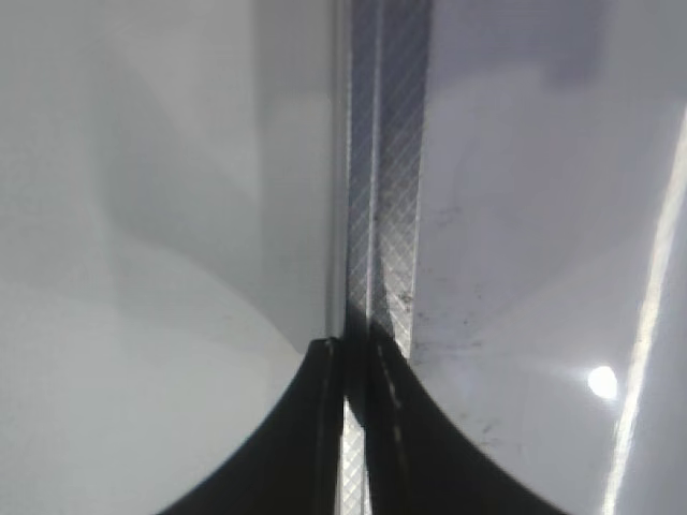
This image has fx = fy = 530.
Can you tell how far the spot at pixel [2, 354] is from the camera? A rough figure will do. Write numbers in words.
One hundred seventeen millimetres
Can you tell how far the spot at pixel [174, 486] is from the camera? A rough figure will do. Write numbers in words.
One hundred thirty-six millimetres
Can you tell how far the spot at pixel [89, 166] is from the camera? A rough figure will do. Write numbers in words.
One hundred six millimetres
Can you tell how far the spot at pixel [451, 349] is from the camera? A rough figure will do. Write numbers in words.
One hundred thirty millimetres
Can you tell how far the spot at pixel [482, 145] is from the camera? A rough figure will do. Write numbers in words.
One hundred fourteen millimetres
Can you tell how far the spot at pixel [191, 380] is from the camera? A rough figure will do. Write numbers in words.
One hundred twenty-seven millimetres
How far is the spot at pixel [588, 55] from where the picture was taken? A rough figure will do. Write numbers in words.
One hundred eleven millimetres
